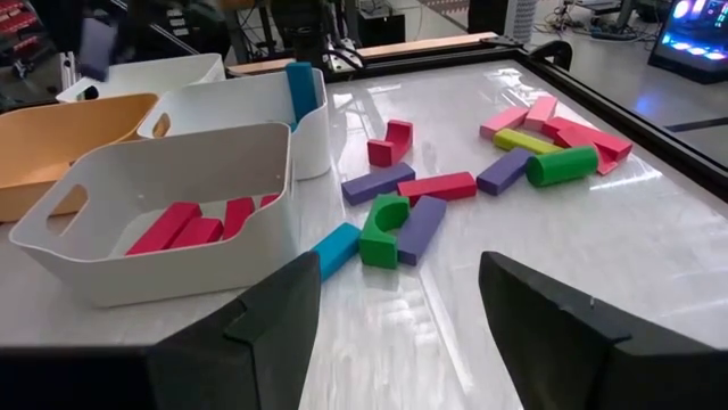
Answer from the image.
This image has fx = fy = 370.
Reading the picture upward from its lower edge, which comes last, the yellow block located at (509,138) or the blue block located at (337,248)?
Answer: the yellow block
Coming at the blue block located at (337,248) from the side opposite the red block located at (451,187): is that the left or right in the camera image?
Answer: left
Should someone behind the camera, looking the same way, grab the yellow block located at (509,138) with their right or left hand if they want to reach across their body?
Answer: left
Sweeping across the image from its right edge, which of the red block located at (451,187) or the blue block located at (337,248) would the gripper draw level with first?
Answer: the red block
